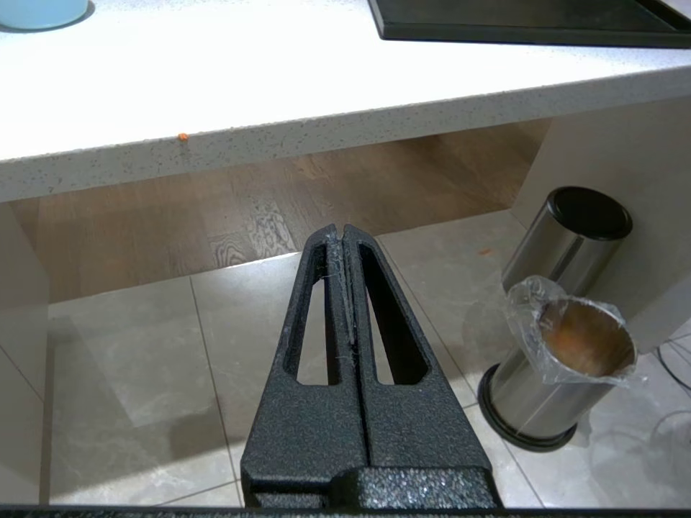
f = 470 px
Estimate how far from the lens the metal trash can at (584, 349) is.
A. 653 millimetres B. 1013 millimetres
B
